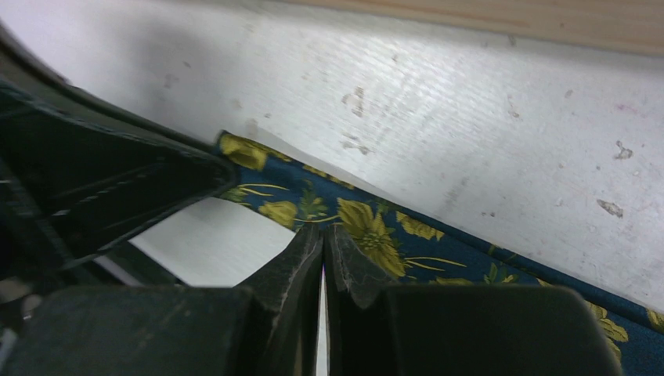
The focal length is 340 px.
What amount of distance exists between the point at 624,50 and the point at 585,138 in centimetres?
3.6

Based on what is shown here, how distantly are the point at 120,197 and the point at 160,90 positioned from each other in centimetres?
8.6

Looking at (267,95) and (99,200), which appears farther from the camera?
(267,95)

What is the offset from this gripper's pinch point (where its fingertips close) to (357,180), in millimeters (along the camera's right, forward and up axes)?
(17, 26, 22)

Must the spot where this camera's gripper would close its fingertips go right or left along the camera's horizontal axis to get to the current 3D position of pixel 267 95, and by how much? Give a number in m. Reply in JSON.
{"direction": "left", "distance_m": 0.031}

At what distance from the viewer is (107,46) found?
21.3 cm

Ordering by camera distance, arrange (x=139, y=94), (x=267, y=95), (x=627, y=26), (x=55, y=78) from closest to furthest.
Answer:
(x=627, y=26) < (x=55, y=78) < (x=267, y=95) < (x=139, y=94)

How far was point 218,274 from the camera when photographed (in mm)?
207

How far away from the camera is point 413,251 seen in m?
0.165

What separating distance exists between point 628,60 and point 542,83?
3.1cm

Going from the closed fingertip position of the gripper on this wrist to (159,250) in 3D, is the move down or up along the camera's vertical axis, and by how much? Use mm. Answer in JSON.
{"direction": "down", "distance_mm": 22}

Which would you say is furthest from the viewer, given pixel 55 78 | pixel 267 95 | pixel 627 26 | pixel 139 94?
pixel 139 94

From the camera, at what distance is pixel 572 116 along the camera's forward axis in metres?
0.144

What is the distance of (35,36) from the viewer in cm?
23.0

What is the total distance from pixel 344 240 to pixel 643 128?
132 mm

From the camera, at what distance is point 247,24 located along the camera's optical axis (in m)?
0.183

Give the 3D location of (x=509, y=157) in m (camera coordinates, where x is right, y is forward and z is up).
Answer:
(0.082, 0.153, 0.013)

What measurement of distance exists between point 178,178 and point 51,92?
57mm

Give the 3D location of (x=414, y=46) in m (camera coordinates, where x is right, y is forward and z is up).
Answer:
(0.040, 0.160, 0.066)

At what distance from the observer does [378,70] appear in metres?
0.166

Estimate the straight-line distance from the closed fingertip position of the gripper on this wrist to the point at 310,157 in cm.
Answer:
4.7

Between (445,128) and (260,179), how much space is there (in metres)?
0.098

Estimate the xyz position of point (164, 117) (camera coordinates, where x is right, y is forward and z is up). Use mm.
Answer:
(-101, 206, 42)

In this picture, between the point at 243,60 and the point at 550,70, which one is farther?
the point at 243,60

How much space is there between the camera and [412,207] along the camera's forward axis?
0.553 ft

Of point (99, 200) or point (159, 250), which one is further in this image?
point (159, 250)

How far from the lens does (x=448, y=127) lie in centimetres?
15.9
